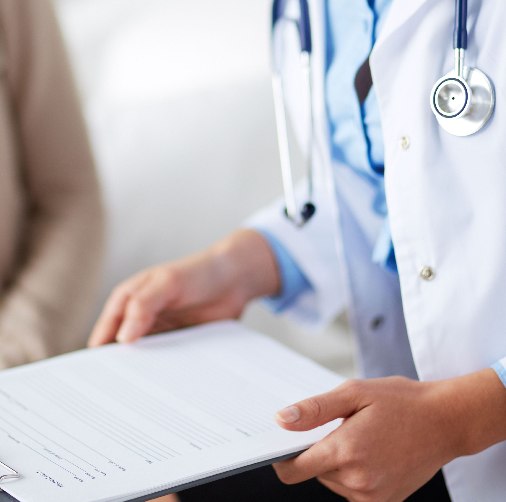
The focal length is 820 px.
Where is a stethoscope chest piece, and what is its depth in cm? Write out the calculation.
Location: (463, 101)
Opposite edges: (450, 133), (476, 69)
Size in the image = sqrt((476 - 450)^2 + (133 - 69)^2) = 69 px
True size ≈ 4.5 cm
Depth = focal length * true size / size in the image = 820 * 4.5 / 69 = 53.5 cm
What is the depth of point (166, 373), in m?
0.580
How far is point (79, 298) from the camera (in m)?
0.706
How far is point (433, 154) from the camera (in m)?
0.549
